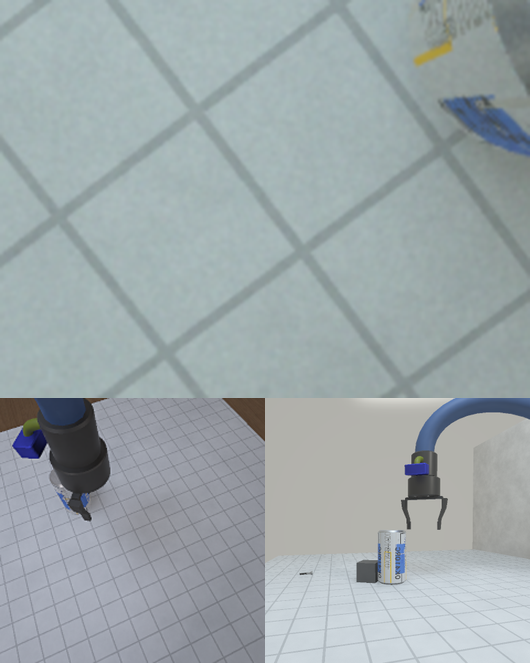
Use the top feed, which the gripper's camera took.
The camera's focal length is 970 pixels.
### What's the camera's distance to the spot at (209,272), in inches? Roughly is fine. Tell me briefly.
Looking through the camera, the spot at (209,272) is about 10 in away.

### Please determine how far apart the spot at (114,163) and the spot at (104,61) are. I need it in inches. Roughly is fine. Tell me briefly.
Between the spot at (114,163) and the spot at (104,61), the distance is 1 in.

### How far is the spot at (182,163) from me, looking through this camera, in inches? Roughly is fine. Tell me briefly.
The range from the camera to the spot at (182,163) is 10 in.

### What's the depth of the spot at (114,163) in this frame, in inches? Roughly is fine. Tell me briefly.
In camera coordinates, the spot at (114,163) has a depth of 10 in.

